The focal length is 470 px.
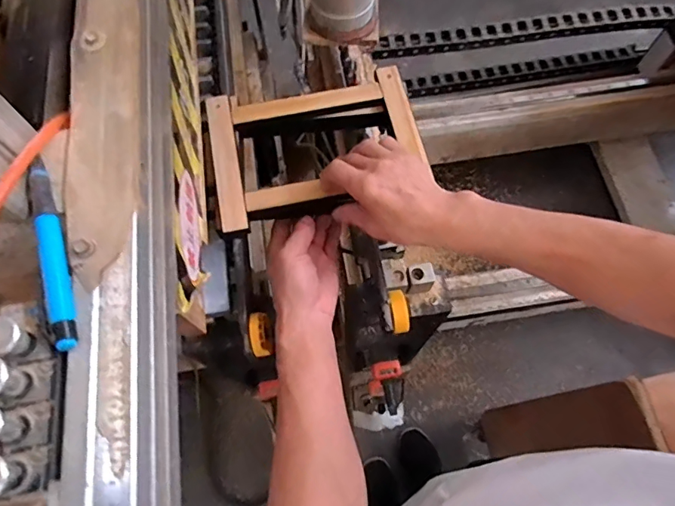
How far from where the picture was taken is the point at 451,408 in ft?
4.826

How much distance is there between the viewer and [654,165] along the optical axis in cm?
169.2

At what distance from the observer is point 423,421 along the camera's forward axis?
144.8 centimetres

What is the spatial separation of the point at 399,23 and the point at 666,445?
2140 mm

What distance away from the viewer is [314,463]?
0.404 m

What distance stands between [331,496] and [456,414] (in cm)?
117.5

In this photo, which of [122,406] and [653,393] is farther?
[653,393]

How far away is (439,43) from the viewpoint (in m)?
1.551

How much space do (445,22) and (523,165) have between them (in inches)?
39.16

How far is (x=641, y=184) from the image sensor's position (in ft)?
5.579

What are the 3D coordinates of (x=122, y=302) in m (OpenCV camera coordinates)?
(-0.123, 0.028, 0.270)

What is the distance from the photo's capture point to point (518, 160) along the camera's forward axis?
5.682ft

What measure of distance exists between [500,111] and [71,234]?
1.517m

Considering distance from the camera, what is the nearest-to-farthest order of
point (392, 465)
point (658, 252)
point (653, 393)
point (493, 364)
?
1. point (658, 252)
2. point (653, 393)
3. point (392, 465)
4. point (493, 364)

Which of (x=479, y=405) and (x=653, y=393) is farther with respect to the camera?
(x=479, y=405)

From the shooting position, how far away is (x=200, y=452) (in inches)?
56.36

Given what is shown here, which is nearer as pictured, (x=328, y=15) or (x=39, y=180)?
(x=39, y=180)

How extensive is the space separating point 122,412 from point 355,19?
49.8cm

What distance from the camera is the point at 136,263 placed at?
0.937ft

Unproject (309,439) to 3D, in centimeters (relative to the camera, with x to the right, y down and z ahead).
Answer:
(-2.4, 16.3, 41.4)

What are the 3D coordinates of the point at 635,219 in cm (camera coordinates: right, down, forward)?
(107.4, -12.1, 170.3)

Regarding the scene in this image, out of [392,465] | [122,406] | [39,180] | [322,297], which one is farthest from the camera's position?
[392,465]

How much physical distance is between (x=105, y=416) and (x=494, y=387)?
1.455m
